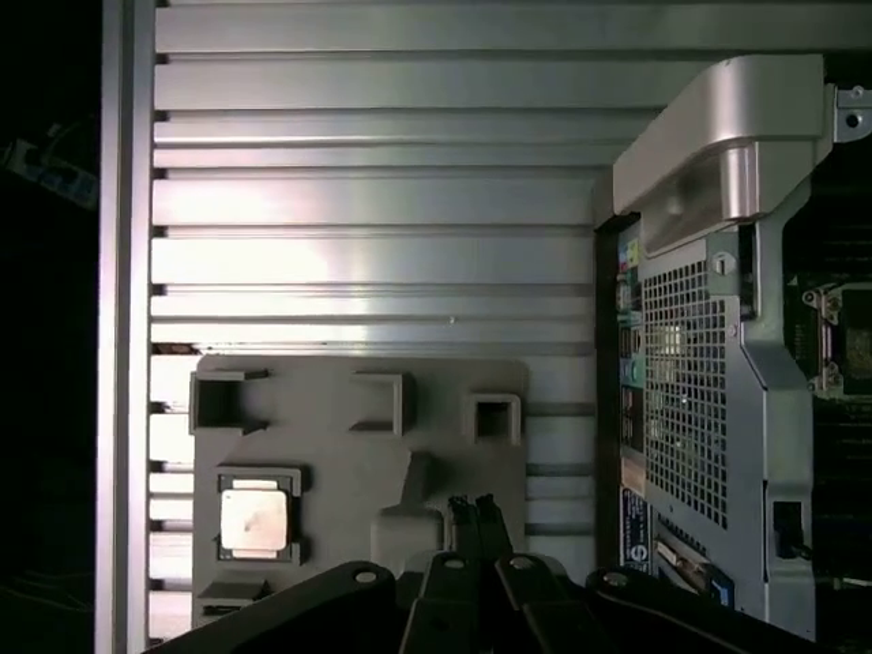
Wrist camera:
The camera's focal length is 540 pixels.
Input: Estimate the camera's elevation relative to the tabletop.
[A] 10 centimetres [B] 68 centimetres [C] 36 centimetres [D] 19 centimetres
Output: C
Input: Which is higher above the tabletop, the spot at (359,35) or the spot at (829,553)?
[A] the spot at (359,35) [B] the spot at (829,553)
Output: B
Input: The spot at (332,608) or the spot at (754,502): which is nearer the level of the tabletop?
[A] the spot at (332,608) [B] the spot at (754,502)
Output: B
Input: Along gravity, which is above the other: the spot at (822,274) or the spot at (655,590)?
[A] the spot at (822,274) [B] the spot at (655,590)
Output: B
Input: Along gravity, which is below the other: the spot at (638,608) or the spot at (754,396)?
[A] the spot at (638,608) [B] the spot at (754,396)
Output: B
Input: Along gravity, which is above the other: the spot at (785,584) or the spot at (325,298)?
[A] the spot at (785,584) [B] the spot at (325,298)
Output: A
